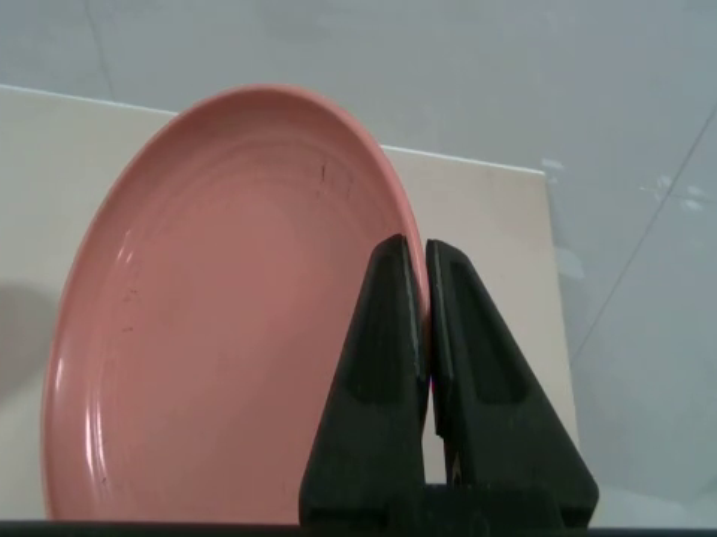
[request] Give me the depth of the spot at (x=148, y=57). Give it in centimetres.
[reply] 66.2 cm
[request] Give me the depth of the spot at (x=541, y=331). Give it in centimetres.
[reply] 48.8 cm
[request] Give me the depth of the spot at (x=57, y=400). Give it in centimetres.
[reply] 19.4 cm
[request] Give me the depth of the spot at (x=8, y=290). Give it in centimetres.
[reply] 47.6 cm
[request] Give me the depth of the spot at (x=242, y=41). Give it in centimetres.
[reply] 61.9 cm
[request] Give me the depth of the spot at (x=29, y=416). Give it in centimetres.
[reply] 37.7 cm
